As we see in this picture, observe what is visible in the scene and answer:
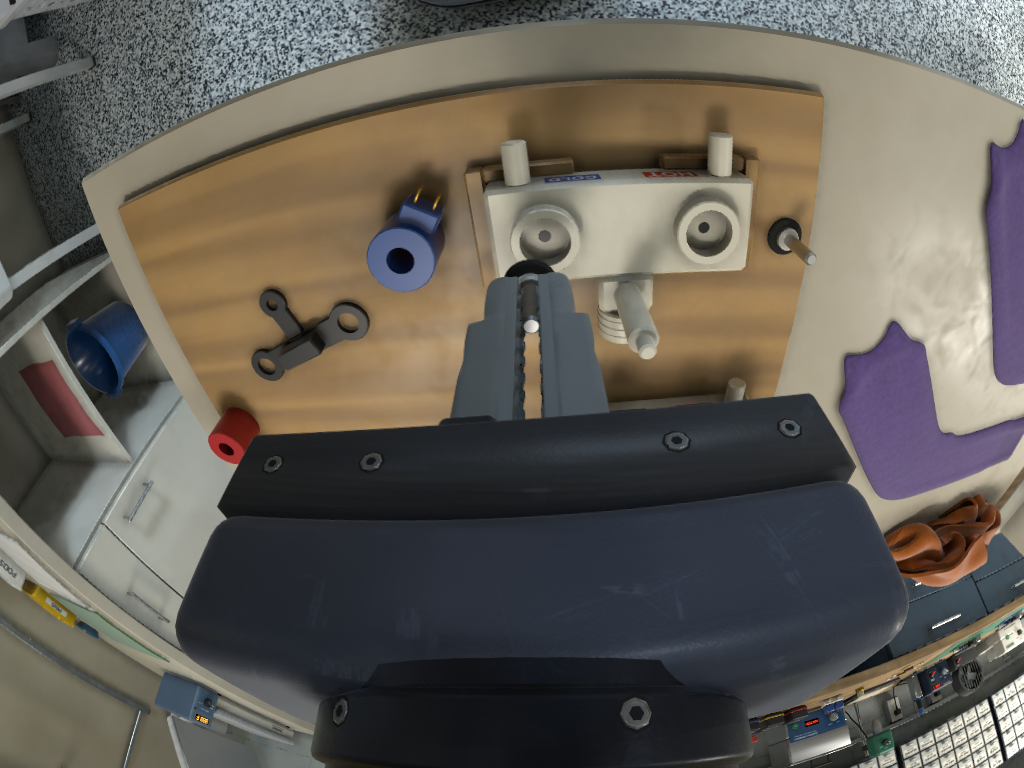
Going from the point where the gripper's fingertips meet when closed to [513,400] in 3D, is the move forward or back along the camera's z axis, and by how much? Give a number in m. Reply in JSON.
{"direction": "back", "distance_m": 0.056}

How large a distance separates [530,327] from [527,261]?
1.21 inches

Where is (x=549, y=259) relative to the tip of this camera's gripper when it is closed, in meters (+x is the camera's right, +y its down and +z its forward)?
(0.010, -0.026, 0.039)

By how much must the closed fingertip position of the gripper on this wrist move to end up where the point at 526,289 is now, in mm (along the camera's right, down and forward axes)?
(-1, -4, 0)

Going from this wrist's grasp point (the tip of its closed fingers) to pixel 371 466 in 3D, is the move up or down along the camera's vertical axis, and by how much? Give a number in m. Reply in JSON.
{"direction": "down", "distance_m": 0.043}

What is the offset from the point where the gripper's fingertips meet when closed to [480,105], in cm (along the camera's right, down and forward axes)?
(-2.0, -9.2, 1.6)

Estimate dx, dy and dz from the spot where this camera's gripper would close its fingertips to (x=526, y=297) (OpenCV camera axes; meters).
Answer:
(-0.002, 0.000, -0.004)

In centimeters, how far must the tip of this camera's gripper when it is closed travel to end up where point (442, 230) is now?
8.0

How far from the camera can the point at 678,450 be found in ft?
0.226

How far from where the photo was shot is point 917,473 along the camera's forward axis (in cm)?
33.7

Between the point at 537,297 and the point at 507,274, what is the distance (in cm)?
1.7

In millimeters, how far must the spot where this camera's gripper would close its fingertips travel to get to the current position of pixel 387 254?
76

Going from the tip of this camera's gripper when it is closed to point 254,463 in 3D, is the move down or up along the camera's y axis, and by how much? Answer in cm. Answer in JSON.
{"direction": "down", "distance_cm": 4.5}

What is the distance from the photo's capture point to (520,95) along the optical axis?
17.4cm

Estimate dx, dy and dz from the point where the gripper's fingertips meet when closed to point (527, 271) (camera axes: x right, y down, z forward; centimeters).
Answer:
(-0.1, -1.1, 0.4)

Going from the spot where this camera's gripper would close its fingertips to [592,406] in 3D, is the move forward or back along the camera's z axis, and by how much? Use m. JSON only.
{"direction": "back", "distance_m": 0.063}

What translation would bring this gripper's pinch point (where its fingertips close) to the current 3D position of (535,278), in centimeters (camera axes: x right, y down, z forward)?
(0.2, -0.8, 0.2)

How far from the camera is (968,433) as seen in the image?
0.306 meters

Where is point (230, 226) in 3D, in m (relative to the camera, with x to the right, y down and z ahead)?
(-0.154, -0.086, 0.212)
